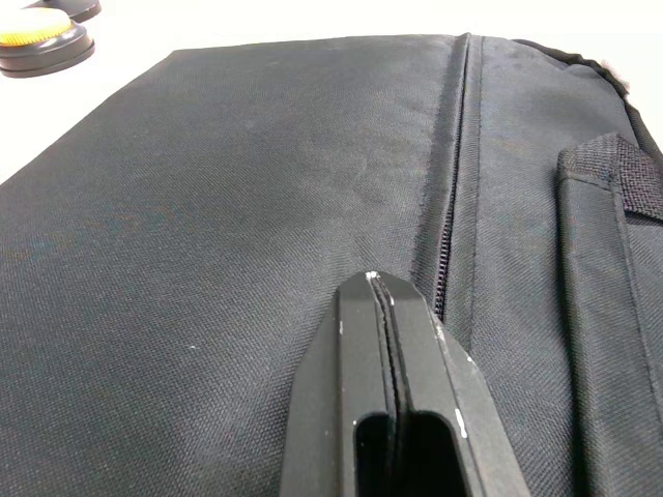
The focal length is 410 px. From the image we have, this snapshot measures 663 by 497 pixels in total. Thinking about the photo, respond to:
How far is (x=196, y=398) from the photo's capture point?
0.084 m

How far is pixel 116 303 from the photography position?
0.105 meters

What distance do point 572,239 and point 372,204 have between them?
58 millimetres

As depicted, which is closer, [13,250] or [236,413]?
[236,413]

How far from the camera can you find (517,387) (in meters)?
0.086

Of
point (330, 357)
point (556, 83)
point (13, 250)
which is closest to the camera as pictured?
point (330, 357)

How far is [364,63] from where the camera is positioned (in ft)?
0.688

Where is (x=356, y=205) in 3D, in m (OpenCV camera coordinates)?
(0.007, -0.013, 0.126)

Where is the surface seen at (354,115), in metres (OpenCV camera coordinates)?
(0.009, -0.055, 0.170)

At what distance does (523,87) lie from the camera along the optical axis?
7.62 inches

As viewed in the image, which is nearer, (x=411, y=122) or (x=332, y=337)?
(x=332, y=337)

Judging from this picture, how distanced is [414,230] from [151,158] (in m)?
0.108

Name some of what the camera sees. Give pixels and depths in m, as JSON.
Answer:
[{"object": "orange button", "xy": [36, 39], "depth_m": 0.335}]

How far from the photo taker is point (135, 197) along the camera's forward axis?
141 millimetres

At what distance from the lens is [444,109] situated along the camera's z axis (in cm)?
17.1

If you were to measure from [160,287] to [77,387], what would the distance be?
29 mm

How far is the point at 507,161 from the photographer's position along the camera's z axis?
0.144 meters

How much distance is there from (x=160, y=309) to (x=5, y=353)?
39mm
